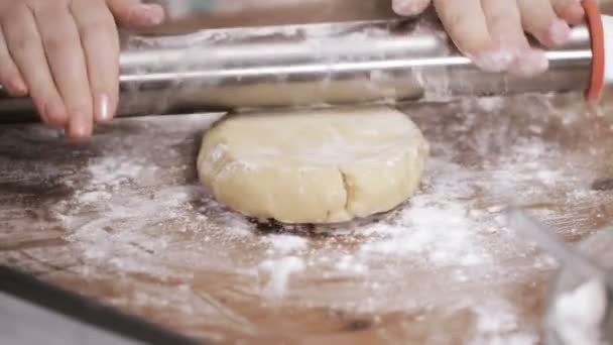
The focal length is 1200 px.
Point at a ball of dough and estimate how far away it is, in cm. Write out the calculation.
Position in the image: (313, 163)
Edge pixels: (198, 167), (425, 157)
Size in pixels = √((425 − 198)² + (167 − 157)²) = 227 px
Real size ≈ 13.0 cm
Distance from the camera = focal length × real size ÷ size in pixels = 1200 × 13.0 ÷ 227 = 68.7 cm
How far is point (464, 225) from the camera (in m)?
0.683
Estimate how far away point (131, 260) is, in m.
0.651
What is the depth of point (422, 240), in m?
0.670
